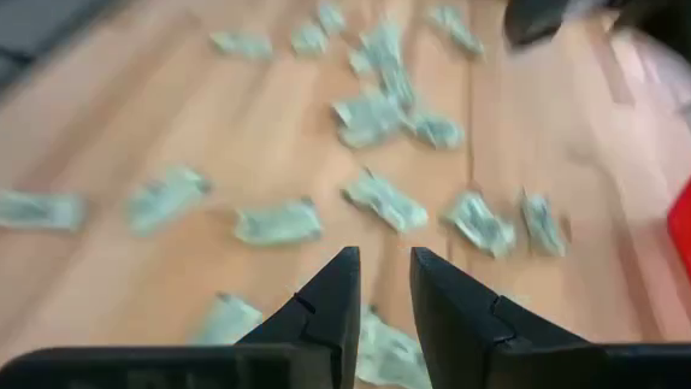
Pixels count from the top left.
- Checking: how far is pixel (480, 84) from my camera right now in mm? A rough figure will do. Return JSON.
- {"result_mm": 377}
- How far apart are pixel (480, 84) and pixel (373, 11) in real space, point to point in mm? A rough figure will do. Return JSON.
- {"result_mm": 162}
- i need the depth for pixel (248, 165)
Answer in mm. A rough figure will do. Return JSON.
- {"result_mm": 292}
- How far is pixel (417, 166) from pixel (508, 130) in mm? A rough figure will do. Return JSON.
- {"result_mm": 99}
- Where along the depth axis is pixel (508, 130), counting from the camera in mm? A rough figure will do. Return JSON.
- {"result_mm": 337}
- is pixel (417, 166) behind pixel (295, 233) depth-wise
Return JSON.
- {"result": true}
